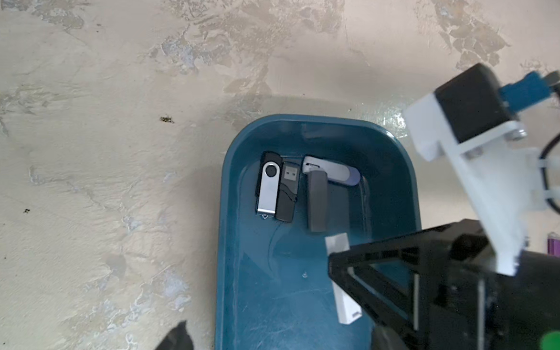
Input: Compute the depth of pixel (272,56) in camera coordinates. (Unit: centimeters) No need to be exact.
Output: 34 centimeters
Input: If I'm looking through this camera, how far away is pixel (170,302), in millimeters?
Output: 275 millimeters
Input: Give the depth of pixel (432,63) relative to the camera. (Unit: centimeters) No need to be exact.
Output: 38 centimeters
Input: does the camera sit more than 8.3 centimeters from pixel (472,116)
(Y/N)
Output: Y
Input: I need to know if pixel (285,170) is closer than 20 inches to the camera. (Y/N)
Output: Y
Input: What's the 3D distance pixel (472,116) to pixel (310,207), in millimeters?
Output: 174 millimeters
